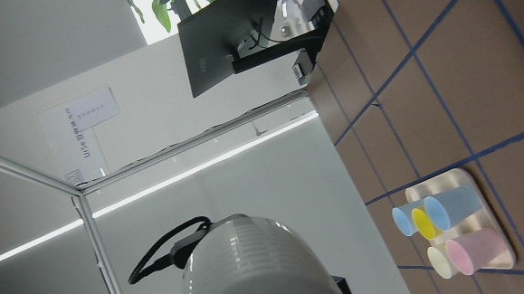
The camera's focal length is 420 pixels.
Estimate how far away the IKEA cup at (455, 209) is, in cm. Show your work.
Actual span ≈ 6.3 cm
Edges: (446, 191), (461, 221)
Span in pixels = √((461 - 446)² + (221 - 191)²) = 34 px
Depth = focal length × actual span / span in pixels = 420 × 6.3 / 34 = 77.8 cm
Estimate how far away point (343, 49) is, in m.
1.113
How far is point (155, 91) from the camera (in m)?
2.924
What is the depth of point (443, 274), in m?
0.932
